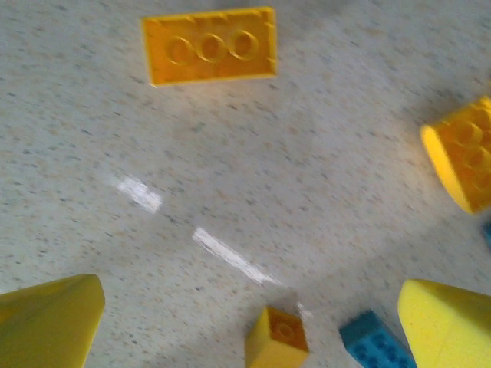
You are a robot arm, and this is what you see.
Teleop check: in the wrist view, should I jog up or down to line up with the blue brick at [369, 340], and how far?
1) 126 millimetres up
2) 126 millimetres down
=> 2
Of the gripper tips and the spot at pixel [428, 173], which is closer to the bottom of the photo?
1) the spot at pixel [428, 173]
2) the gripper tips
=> 2
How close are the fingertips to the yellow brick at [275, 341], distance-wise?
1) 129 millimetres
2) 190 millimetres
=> 1
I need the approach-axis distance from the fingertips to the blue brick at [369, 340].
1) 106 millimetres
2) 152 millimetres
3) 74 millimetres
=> 3
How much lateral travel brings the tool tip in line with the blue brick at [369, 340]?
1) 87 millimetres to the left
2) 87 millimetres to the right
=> 2
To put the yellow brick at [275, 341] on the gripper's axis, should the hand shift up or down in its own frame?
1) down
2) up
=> 1
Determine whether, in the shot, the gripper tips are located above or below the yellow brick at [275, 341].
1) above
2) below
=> 1
